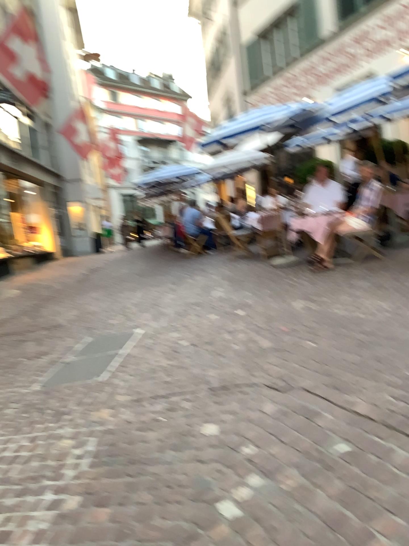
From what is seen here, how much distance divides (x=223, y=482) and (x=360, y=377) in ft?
3.90

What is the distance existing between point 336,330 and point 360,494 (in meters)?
1.99

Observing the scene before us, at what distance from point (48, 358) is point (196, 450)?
256cm

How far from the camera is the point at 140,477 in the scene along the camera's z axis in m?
2.29

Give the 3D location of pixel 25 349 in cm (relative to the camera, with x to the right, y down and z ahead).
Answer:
(-192, 89, 490)

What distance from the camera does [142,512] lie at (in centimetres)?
204

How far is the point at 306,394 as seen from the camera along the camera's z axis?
2.77 meters

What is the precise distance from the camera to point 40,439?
2.89m

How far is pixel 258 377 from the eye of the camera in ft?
10.3

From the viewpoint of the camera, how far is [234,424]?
2.61m

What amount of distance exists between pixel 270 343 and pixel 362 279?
136 centimetres

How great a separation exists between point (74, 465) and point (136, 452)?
13.7 inches

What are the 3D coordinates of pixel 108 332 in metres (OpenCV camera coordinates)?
(-1.04, 0.72, 4.99)

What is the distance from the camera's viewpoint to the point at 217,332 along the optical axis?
431 cm

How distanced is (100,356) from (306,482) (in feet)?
8.78

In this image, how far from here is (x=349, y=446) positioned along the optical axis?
2197 millimetres

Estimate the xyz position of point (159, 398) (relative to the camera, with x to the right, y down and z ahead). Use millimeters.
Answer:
(-302, 908, 3131)

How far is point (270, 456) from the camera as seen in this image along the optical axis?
7.38 ft
